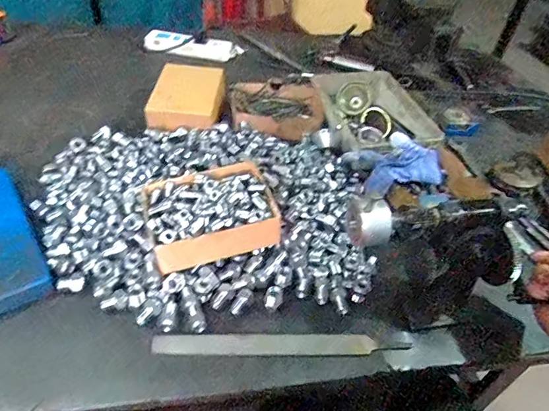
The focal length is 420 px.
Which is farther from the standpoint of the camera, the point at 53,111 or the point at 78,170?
the point at 53,111

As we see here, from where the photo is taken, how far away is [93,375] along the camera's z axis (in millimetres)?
451

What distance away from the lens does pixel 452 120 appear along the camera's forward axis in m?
0.89

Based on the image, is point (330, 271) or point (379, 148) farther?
point (379, 148)

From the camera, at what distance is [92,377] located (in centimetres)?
45.0

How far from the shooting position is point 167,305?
0.49 m

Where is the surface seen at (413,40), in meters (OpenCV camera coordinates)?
(0.341, -0.406, 1.021)

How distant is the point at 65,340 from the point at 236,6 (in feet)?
6.15

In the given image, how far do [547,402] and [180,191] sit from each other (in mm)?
1005

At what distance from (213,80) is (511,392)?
3.332 ft

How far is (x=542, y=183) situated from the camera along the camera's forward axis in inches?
28.58

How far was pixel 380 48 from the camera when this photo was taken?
113.4 cm

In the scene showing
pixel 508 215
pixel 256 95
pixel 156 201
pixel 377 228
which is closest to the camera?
pixel 377 228

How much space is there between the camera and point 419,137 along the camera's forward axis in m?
0.81

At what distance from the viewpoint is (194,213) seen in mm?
502

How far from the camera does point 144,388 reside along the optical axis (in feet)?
1.47

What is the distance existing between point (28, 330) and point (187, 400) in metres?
0.20

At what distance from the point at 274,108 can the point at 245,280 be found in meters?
0.42

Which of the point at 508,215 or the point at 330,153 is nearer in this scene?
the point at 508,215

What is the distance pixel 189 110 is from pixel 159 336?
1.377 feet

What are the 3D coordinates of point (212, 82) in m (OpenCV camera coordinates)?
(-0.118, -0.236, 0.792)

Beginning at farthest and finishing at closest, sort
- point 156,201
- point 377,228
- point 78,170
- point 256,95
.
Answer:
point 256,95
point 78,170
point 156,201
point 377,228

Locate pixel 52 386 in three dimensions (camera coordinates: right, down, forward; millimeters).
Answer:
(-233, 191, 436)
